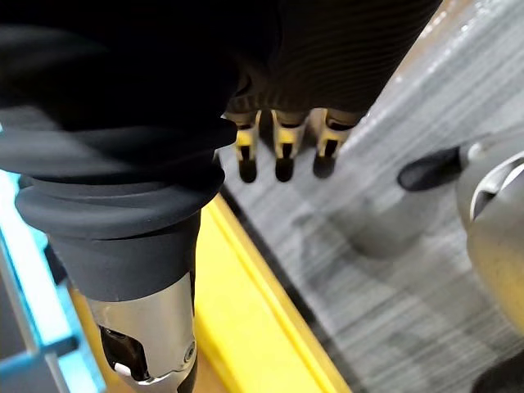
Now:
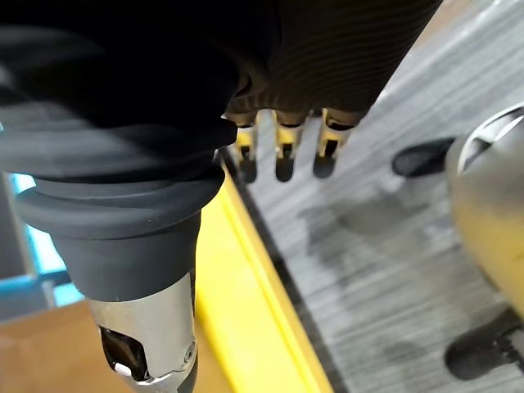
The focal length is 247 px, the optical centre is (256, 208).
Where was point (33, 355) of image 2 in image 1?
out of view
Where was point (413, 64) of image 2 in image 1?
[401, 81]
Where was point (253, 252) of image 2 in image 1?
[270, 294]
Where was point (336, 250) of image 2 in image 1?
[353, 275]
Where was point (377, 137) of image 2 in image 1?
[376, 156]
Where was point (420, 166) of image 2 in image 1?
[425, 179]
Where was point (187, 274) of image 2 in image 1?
on the gripper
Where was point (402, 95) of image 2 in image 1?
[394, 112]
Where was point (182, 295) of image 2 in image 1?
on the gripper
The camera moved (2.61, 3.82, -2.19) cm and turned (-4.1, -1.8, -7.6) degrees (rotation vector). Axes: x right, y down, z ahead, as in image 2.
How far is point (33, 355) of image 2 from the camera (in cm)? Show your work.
In image 1: out of view, so can't triangulate
Estimated depth ~ 26.7 cm
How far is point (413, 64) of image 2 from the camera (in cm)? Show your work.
In image 1: (401, 81)
Lens distortion: small
Corrected for the turn = (401, 81) rotated by (4.1, 1.8, 7.6) degrees = (435, 77)
Shift in x = 435 - 413 = 22 px
Pixels from centre = 435 - 256 = 179 px
Depth = (focal length * move right - pixels from centre * move ahead) / shift = (247 * 2.61 - 179 * (-2.19)) / 22 = (644.67 - (-392.01)) / 22 = 1036.68 / 22 = 47.1 cm
